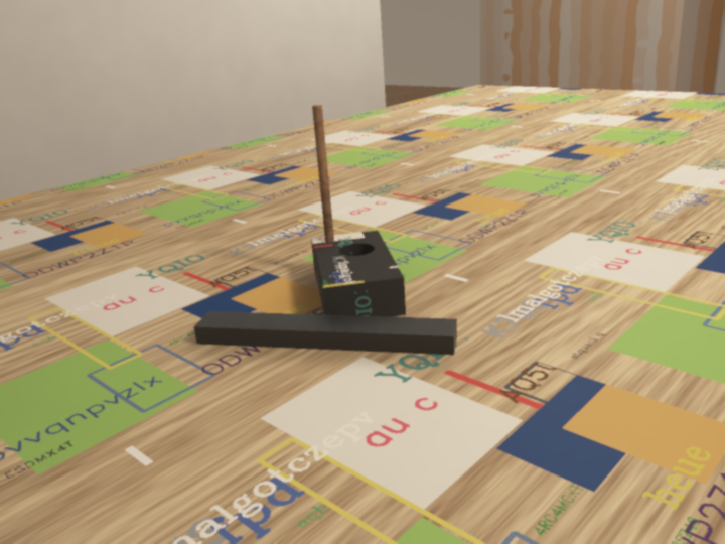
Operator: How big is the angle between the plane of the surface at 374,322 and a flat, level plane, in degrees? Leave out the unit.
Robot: 0
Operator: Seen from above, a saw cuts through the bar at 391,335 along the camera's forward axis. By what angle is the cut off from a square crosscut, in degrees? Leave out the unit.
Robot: 12
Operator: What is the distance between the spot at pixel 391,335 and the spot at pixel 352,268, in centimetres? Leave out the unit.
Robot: 5
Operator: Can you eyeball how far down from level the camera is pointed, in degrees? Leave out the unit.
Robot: 22
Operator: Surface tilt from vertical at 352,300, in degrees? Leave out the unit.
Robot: 0
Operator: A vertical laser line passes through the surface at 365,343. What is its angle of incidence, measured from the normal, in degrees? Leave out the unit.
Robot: 90
